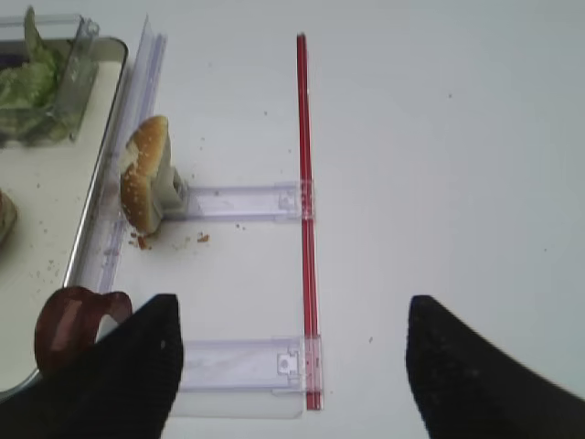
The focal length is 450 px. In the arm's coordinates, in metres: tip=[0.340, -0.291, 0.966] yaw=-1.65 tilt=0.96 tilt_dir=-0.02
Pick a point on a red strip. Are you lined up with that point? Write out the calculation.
Red strip: at (309, 285)
Going straight down, the gripper lands at: (316, 431)
Gap right in the picture ≈ -0.003 m
Gap up in the picture ≈ 0.104 m
Picture right, in the arm's axes = (cos(yaw), sin(yaw)) = (cos(-1.65), sin(-1.65)) = (-0.079, -0.997)
Picture up, in the arm's axes = (-sin(yaw), cos(yaw)) = (0.997, -0.079)
Move = gap right · picture right + gap up · picture up = -0.003 · (-0.079, -0.997) + 0.104 · (0.997, -0.079) = (0.104, -0.005) m
Goal = tip + move = (0.340, -0.291) + (0.104, -0.005) = (0.444, -0.296) m
Distance to move = √(0.104² + (-0.005)²) = 0.104 m
Lined up (within 0.02 m)? 0.104 ≥ 0.02, so no
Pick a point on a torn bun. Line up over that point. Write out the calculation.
Torn bun: at (151, 185)
Going straight down, the gripper lands at: (316, 431)
Gap right in the picture ≈ -0.113 m
Gap up in the picture ≈ 0.152 m
Picture right, in the arm's axes = (cos(yaw), sin(yaw)) = (cos(-1.65), sin(-1.65)) = (-0.079, -0.997)
Picture up, in the arm's axes = (-sin(yaw), cos(yaw)) = (0.997, -0.079)
Move = gap right · picture right + gap up · picture up = -0.113 · (-0.079, -0.997) + 0.152 · (0.997, -0.079) = (0.160, 0.101) m
Goal = tip + move = (0.340, -0.291) + (0.160, 0.101) = (0.500, -0.190) m
Distance to move = √(0.160² + 0.101²) = 0.189 m
Lined up to begin with (within 0.02 m)? 0.189 ≥ 0.02, so no
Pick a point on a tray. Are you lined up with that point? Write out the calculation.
Tray: at (51, 180)
Going straight down, the gripper lands at: (316, 431)
Gap right in the picture ≈ -0.240 m
Gap up in the picture ≈ 0.210 m
Picture right, in the arm's axes = (cos(yaw), sin(yaw)) = (cos(-1.65), sin(-1.65)) = (-0.079, -0.997)
Picture up, in the arm's axes = (-sin(yaw), cos(yaw)) = (0.997, -0.079)
Move = gap right · picture right + gap up · picture up = -0.240 · (-0.079, -0.997) + 0.210 · (0.997, -0.079) = (0.228, 0.223) m
Goal = tip + move = (0.340, -0.291) + (0.228, 0.223) = (0.568, -0.068) m
Distance to move = √(0.228² + 0.223²) = 0.319 m
Lined up (within 0.02 m)? 0.319 ≥ 0.02, so no
